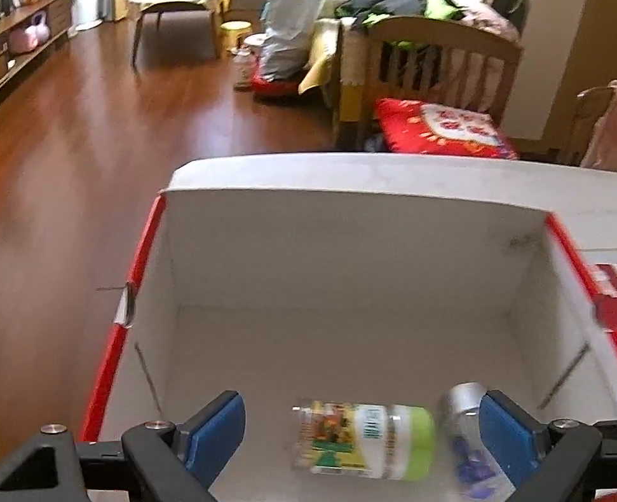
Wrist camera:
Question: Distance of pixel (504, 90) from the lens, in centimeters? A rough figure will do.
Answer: approx. 124 cm

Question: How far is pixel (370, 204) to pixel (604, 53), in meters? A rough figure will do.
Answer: approx. 2.37 m

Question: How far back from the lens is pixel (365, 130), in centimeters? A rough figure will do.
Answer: approx. 131 cm

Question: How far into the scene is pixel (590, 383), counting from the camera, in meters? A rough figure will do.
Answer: approx. 0.24 m

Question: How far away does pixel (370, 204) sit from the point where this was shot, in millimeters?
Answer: approx. 314 mm

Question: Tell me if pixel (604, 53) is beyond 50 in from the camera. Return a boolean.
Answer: true

